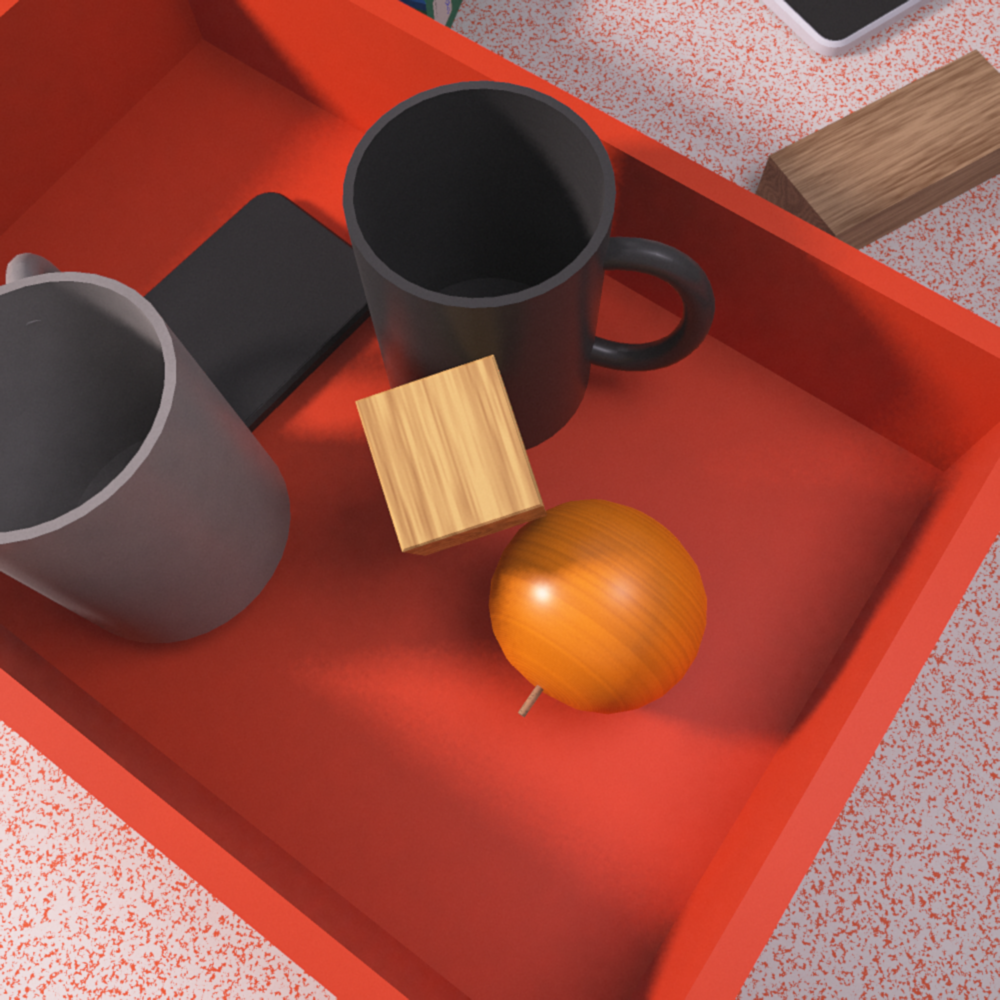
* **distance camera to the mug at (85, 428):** 333 millimetres
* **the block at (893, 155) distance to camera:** 381 millimetres
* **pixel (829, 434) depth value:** 365 millimetres
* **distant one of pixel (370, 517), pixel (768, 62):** Pixel (768, 62)
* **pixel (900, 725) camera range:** 331 millimetres
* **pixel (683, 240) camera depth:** 342 millimetres
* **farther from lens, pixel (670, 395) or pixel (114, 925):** Pixel (670, 395)
